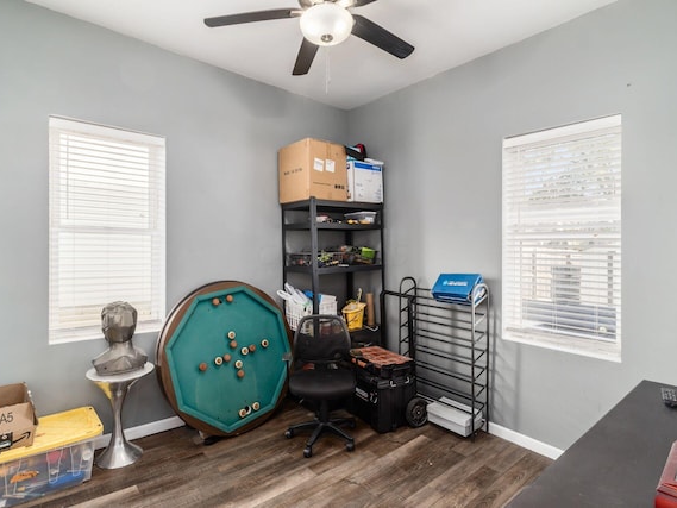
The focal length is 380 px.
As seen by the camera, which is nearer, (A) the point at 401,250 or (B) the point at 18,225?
(B) the point at 18,225

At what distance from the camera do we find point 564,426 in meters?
2.47

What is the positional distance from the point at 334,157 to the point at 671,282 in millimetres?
2341

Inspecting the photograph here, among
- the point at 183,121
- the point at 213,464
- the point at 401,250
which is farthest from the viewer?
the point at 401,250

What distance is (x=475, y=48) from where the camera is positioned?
276 centimetres

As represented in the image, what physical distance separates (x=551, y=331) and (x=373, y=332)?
1.44 metres

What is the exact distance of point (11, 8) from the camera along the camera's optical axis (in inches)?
87.0

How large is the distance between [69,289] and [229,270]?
1078mm

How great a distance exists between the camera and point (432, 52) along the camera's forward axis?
9.25 ft

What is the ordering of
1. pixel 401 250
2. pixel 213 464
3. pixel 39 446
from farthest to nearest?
pixel 401 250, pixel 213 464, pixel 39 446

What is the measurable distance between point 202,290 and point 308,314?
85cm

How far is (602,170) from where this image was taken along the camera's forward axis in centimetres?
234

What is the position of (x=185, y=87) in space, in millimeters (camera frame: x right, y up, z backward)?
(-1160, 1257, -2873)

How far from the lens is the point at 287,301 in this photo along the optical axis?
10.9 ft

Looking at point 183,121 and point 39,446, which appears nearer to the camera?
point 39,446

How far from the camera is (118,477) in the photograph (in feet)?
7.33

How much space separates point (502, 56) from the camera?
9.04ft

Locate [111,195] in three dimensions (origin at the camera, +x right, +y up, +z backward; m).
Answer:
(-1.56, 0.40, -2.61)

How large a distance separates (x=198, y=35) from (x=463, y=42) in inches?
71.7

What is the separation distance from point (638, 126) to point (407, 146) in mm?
1638

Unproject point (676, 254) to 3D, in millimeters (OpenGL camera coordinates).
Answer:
(1783, 0, -2055)

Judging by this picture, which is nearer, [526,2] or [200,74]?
[526,2]

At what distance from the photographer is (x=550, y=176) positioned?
2576mm
